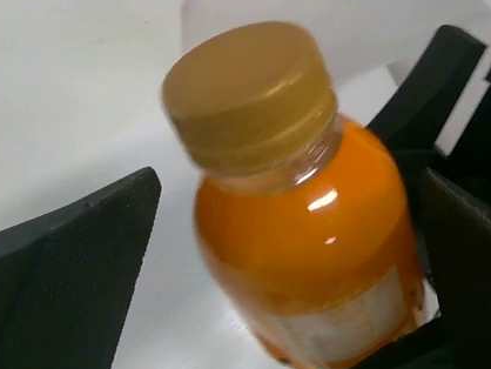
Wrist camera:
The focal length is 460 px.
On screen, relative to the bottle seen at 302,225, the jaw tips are higher.
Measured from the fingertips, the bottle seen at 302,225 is 4 centimeters away.
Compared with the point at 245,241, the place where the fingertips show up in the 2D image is higher.
